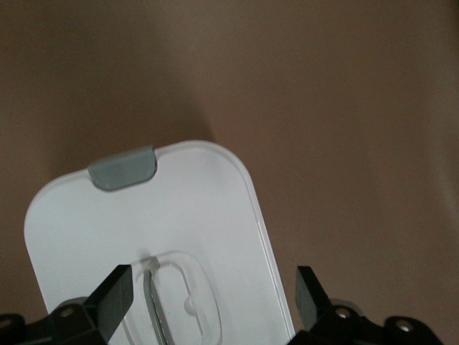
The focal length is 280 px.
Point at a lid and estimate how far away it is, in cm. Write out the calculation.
Pixel: (187, 226)
Endpoints: (42, 292), (266, 232)
Size in pixels = √((266 - 42)² + (292 - 232)²) = 232 px
Actual size ≈ 22.9 cm
Distance = focal length × actual size / size in pixels = 280 × 22.9 / 232 = 27.6 cm
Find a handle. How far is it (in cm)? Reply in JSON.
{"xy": [199, 305], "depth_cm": 28.1}
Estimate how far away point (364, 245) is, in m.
0.445
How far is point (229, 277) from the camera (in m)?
0.280
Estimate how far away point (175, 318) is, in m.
0.282
